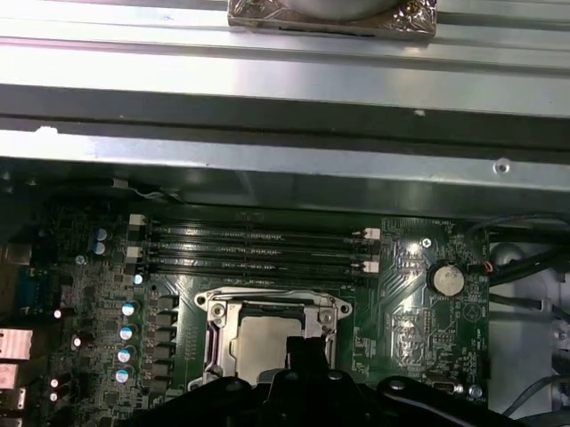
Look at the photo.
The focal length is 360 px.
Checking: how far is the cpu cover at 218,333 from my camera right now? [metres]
The camera is 0.225 m from the cpu cover at 218,333.
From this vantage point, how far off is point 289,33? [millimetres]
It's 275 mm away.
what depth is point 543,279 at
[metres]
Approximately 0.250 m.
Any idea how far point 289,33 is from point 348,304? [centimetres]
approx 20.9 cm
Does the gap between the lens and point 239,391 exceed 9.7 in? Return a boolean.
False
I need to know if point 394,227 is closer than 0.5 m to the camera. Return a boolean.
True
